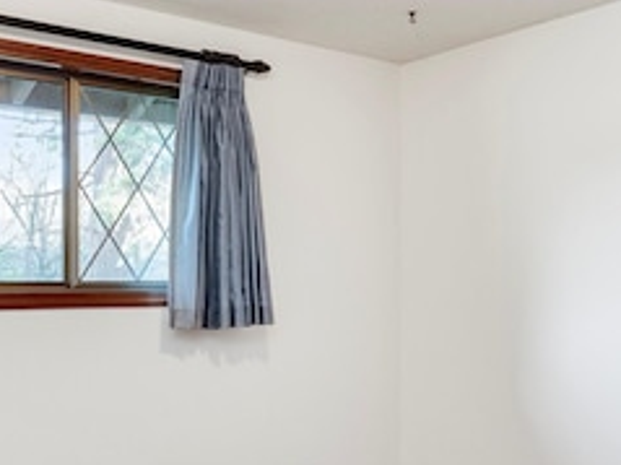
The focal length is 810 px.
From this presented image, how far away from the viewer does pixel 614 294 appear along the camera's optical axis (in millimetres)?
3497

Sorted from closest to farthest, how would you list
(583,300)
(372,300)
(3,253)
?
(3,253), (583,300), (372,300)

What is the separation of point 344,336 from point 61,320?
5.08 feet

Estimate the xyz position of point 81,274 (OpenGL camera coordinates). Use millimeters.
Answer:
(-946, -174, -3239)

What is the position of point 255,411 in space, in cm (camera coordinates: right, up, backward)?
(-26, -84, -370)

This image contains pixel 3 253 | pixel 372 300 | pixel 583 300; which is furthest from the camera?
pixel 372 300

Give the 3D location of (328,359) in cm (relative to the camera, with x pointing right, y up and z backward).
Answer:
(8, -65, -403)

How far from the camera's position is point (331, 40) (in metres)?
3.99

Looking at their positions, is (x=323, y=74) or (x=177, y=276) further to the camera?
(x=323, y=74)

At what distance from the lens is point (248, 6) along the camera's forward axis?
347 centimetres

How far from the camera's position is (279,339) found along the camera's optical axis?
151 inches

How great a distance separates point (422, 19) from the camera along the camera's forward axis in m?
3.69

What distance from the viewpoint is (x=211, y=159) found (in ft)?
11.4

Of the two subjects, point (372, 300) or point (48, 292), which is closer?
point (48, 292)

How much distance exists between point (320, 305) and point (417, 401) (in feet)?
2.56

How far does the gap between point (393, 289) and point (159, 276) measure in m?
1.41

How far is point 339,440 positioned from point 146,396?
1.16 m

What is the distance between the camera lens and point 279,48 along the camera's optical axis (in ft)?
12.9

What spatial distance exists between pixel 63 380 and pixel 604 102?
2.52m

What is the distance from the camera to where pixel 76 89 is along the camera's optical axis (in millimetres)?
3250

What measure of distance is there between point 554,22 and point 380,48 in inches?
32.4

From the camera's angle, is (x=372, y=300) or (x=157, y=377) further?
(x=372, y=300)

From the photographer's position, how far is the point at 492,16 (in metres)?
3.69
